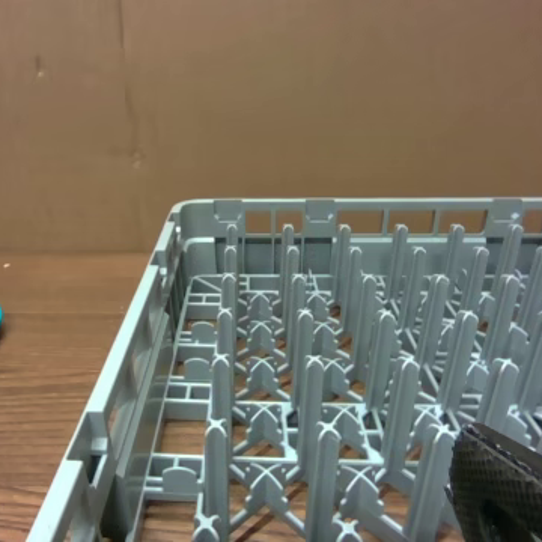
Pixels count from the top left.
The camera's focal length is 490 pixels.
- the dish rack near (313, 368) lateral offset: Right: 2.0 in.
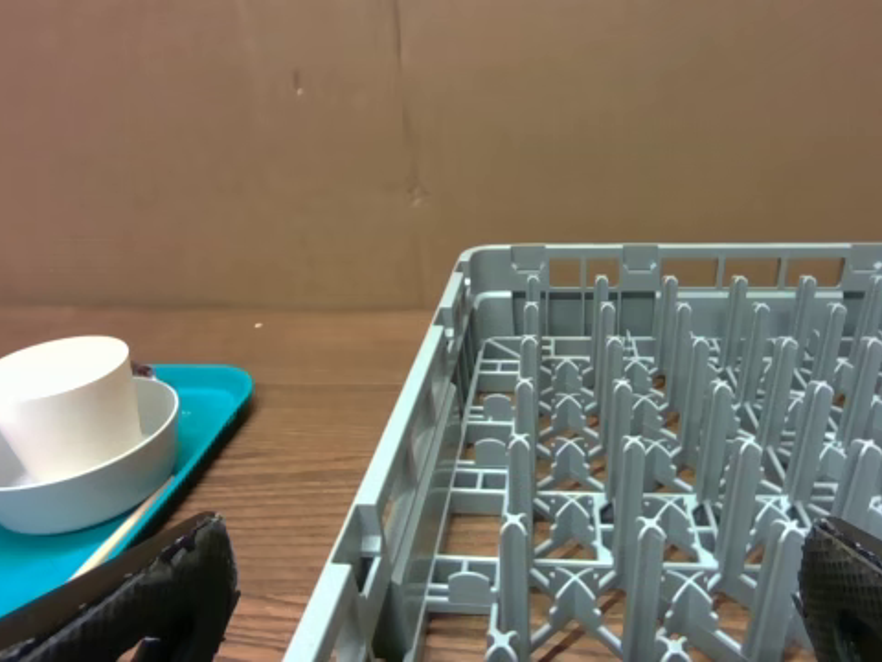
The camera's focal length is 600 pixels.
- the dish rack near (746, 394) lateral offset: Right: 6.7 in.
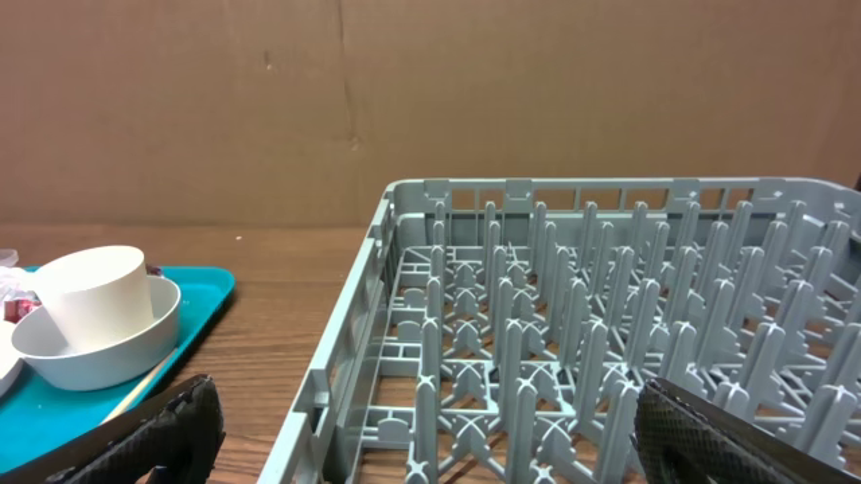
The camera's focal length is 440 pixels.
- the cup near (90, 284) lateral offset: Left: 10.2 in.
